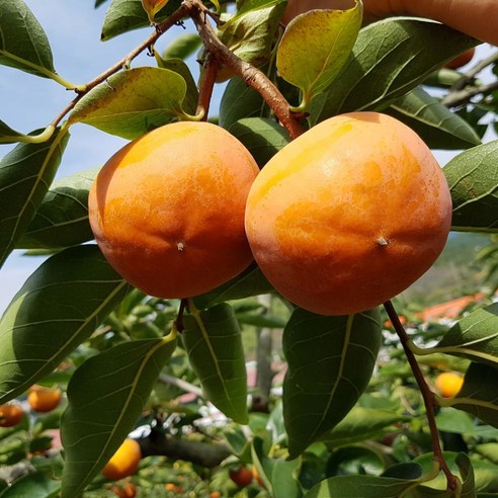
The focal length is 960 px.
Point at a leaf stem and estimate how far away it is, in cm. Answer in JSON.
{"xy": [424, 394], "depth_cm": 51.0}
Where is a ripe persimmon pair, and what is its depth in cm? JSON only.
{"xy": [277, 213], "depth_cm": 38.4}
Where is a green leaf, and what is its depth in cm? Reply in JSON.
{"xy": [388, 64], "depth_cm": 46.9}
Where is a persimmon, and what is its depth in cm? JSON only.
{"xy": [349, 214], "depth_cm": 37.6}
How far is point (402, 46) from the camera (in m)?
0.465
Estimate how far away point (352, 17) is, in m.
0.413
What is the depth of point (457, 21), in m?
0.464
